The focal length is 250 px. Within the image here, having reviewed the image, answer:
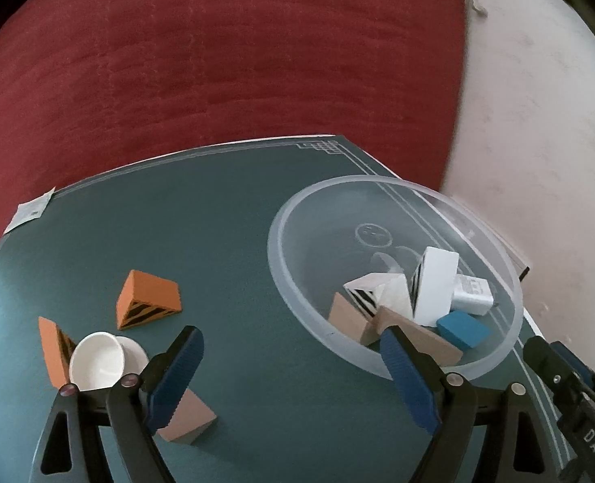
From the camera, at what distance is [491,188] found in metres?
0.616

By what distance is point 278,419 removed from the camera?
0.115 m

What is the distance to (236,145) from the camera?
0.428 metres

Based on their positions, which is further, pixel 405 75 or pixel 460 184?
pixel 460 184

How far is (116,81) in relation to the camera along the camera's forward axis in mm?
316

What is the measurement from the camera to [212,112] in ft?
1.452

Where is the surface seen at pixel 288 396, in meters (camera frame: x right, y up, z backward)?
(-0.005, -0.091, -0.127)

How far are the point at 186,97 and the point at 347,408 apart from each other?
21.32 inches

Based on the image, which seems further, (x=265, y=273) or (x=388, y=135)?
(x=388, y=135)

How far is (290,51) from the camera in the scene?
1.355ft

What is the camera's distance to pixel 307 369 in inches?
5.56

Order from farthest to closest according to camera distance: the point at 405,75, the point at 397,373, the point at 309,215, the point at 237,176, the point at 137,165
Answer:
the point at 405,75 > the point at 137,165 > the point at 237,176 > the point at 309,215 > the point at 397,373

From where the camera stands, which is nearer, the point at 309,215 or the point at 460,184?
the point at 309,215

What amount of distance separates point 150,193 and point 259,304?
0.242 m

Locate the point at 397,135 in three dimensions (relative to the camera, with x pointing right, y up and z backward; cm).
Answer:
(28.4, 30.4, -62.6)

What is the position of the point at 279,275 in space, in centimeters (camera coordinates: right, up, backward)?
(-1.1, -2.1, -15.5)

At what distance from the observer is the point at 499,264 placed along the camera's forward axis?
0.178 m

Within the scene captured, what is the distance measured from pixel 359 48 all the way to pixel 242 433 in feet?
2.223

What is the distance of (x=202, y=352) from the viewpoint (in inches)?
3.89

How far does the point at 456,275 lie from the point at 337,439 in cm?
15.0

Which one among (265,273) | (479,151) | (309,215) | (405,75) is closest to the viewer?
(265,273)

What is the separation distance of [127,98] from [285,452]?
0.577 meters

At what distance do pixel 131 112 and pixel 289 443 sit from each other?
22.16 inches
